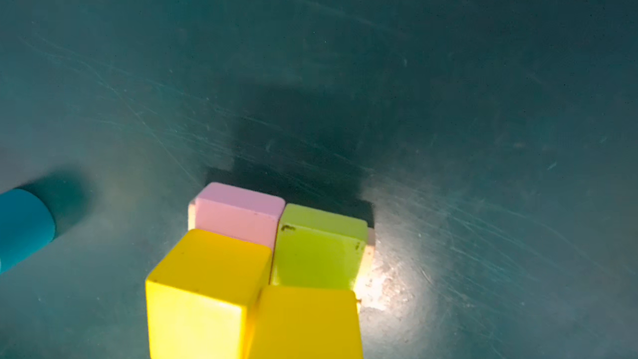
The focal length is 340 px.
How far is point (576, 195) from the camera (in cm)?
11.9
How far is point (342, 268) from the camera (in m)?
0.114
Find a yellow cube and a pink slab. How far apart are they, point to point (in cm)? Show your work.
Yellow cube: pixel (205, 284), depth ≈ 9.6 cm
Pink slab: pixel (232, 211), depth ≈ 11.4 cm
Gap across the image ≈ 2.0 cm
Depth gap = 11.4 - 9.6 = 1.8 cm
Total distance = √(gap across the image² + depth gap²) = √(2.0² + 1.8²) = 2.7 cm
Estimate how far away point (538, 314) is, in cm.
14.0
